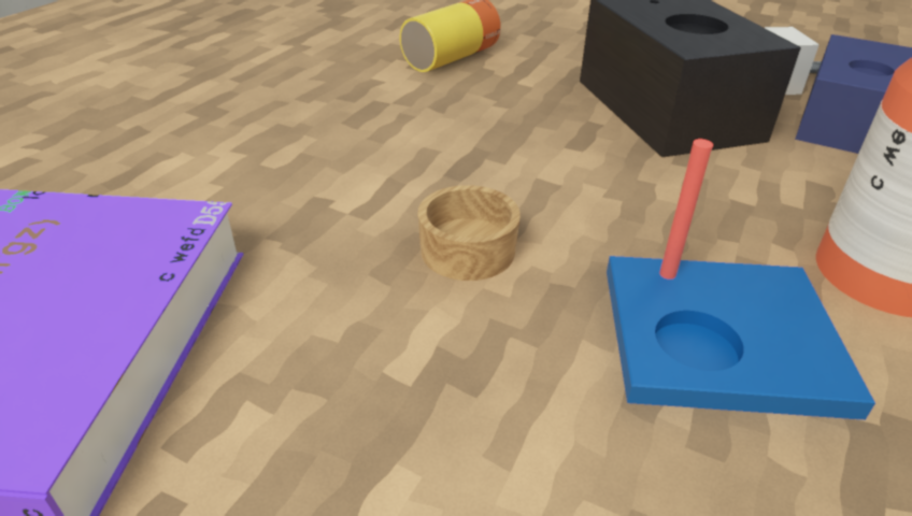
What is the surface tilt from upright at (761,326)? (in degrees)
90
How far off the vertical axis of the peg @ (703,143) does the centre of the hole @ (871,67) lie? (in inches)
7.7
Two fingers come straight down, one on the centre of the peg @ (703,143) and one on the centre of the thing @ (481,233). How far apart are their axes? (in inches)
3.1
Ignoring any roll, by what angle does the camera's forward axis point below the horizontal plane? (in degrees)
38
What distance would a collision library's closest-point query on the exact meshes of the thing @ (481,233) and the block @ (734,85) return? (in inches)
4.2
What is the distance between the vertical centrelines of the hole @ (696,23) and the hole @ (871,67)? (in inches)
3.6
